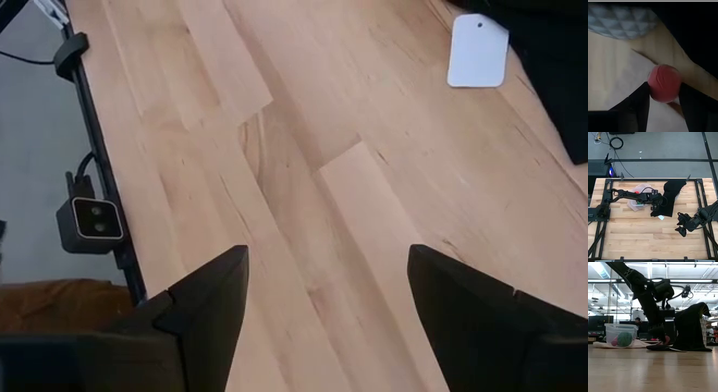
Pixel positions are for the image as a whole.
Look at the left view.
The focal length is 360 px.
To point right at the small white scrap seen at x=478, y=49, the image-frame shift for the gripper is up.
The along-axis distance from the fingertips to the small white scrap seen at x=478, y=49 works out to 16.9 centimetres.
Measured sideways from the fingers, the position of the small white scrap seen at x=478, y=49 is 11.2 centimetres to the right.
